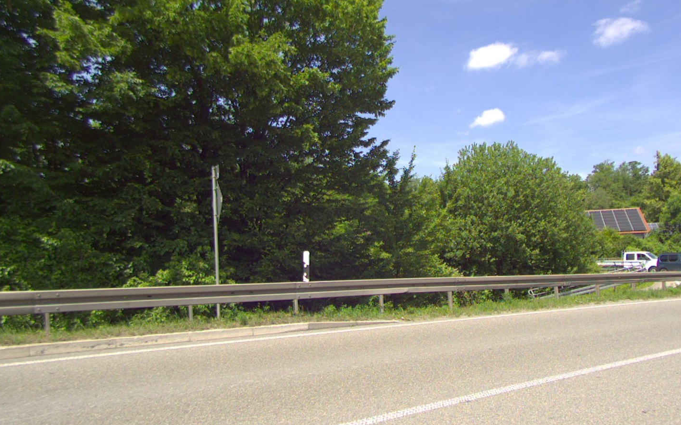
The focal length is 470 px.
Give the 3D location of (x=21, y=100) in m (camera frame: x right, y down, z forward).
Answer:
(-5.98, -2.01, 9.18)

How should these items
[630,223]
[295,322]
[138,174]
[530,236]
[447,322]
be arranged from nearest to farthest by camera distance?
[295,322] → [447,322] → [138,174] → [530,236] → [630,223]

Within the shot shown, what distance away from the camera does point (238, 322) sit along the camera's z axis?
7667 millimetres

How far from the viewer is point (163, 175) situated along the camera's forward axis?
408 inches

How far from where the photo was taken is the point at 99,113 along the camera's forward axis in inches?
390

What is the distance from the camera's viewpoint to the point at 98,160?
34.6ft

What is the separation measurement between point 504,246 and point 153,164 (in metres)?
18.4

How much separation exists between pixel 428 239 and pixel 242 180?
20.4 ft

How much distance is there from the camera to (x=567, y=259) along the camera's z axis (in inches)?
971

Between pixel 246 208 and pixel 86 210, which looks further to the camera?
pixel 246 208

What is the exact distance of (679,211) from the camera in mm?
58846

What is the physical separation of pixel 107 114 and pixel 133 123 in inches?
35.7

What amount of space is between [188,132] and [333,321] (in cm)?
509

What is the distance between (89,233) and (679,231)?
7215 centimetres

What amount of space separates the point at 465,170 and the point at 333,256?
15.7 meters

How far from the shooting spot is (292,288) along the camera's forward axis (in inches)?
342

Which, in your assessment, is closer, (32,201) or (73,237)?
(73,237)

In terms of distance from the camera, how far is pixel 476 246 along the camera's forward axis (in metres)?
22.4

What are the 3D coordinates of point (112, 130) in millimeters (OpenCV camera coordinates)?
(-5504, -1892, 11734)

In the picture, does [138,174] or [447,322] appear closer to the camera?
[447,322]

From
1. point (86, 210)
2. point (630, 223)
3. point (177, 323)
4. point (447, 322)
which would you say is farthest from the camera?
point (630, 223)

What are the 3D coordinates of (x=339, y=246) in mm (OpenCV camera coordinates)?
(-23, 870, 12450)

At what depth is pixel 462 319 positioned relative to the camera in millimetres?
9089
